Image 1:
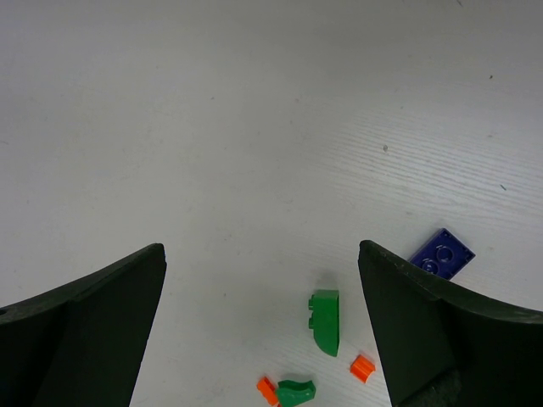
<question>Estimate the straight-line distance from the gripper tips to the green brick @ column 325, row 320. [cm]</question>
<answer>About 15.5 cm from the green brick @ column 325, row 320.</answer>
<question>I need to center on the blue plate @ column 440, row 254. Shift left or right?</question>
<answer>My answer: right.</answer>
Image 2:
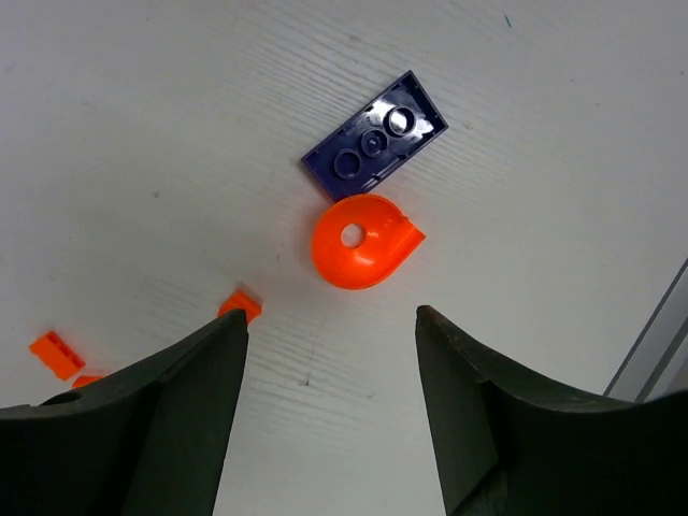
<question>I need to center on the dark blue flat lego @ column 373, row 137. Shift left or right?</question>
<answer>Hmm, right.</answer>
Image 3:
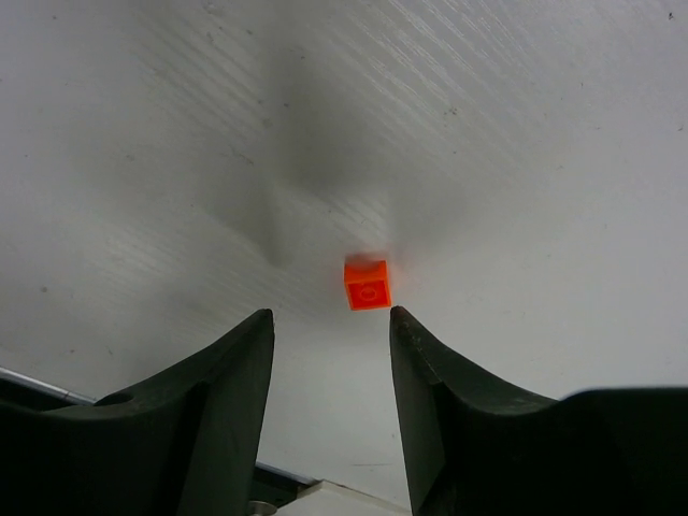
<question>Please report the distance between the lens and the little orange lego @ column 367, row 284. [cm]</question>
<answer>Maybe 16.0 cm.</answer>
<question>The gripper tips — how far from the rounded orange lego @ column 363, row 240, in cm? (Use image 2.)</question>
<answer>That's about 6.1 cm.</answer>
